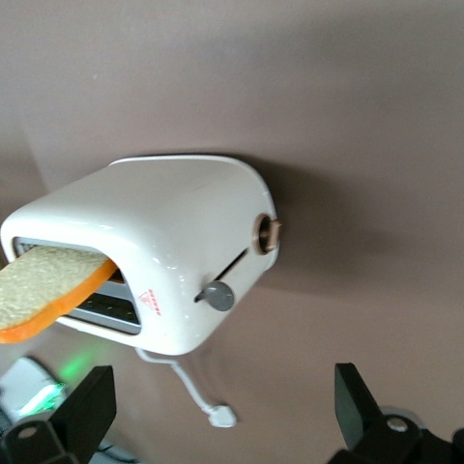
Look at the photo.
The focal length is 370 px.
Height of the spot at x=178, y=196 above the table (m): 0.102
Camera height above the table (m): 0.319
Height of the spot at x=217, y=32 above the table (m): 0.000
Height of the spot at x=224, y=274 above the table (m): 0.110
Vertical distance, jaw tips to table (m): 0.228
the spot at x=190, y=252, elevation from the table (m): 0.136
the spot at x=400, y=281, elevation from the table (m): 0.000
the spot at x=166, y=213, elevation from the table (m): 0.126
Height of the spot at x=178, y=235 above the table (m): 0.135
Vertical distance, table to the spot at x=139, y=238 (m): 0.153
